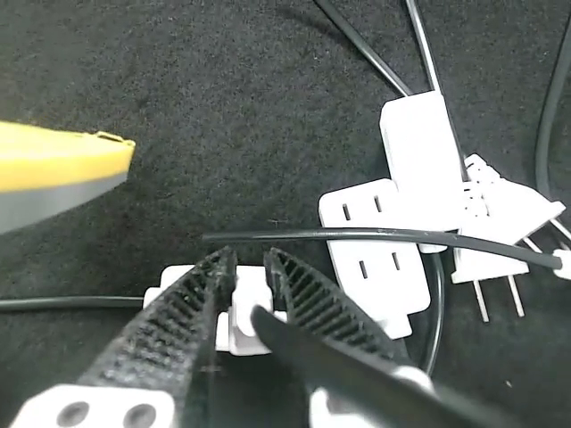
> What distance is the two-prong plug at <500, 215> from the camera at? Use a full sentence.
As far as I can tell, the two-prong plug at <500, 215> is 6.0 inches from the camera.
> depth of pixel <252, 201>
Use a full sentence.
Pixel <252, 201> has a depth from the camera of 6.7 inches.
> Let me know whether the white outlet socket at <234, 324> is farther from the camera than 2 inches. Return a boolean.
true
> i need the depth for pixel <174, 139>
Use a full sentence.
Relative to the camera, pixel <174, 139> sits at a depth of 7.2 inches.
> Which of these two is further from the camera: pixel <389, 149>, pixel <204, 42>? Use a full sentence.
Checking pixel <389, 149> against pixel <204, 42>, the farther from the camera turns out to be pixel <204, 42>.
> The slotted white outlet at <375, 254> or pixel <314, 180>, which one's closer? Use a full sentence.
In this photo, of pixel <314, 180> and the slotted white outlet at <375, 254>, the one closer to the camera is the slotted white outlet at <375, 254>.
> Not the pixel distance, the real one: how far is pixel <389, 149> from the slotted white outlet at <375, 254>? Use a full sentence.
The estimated distance from the slotted white outlet at <375, 254> to pixel <389, 149> is 1.6 inches.
